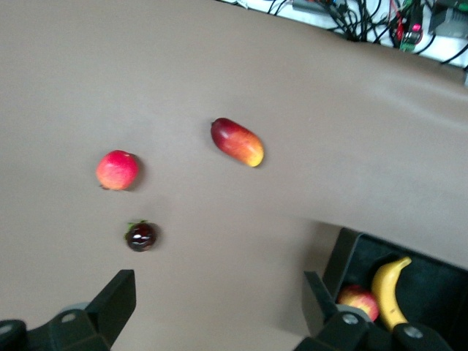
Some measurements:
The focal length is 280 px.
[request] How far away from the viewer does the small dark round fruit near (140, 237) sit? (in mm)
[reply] Relative to the camera, the small dark round fruit near (140, 237) sits at a depth of 562 mm.
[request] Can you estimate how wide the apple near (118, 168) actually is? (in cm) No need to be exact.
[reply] Side to side, the width of the apple near (118, 168) is about 7 cm.
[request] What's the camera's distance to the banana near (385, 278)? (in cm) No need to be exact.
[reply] The depth of the banana near (385, 278) is 57 cm.
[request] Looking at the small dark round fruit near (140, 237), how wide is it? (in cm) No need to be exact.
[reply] To grasp the small dark round fruit near (140, 237), the gripper must open about 6 cm.
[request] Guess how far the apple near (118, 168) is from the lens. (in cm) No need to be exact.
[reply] The apple near (118, 168) has a depth from the camera of 54 cm.
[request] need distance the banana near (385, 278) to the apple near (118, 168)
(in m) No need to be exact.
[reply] Taking depth into account, the banana near (385, 278) and the apple near (118, 168) are 0.57 m apart.
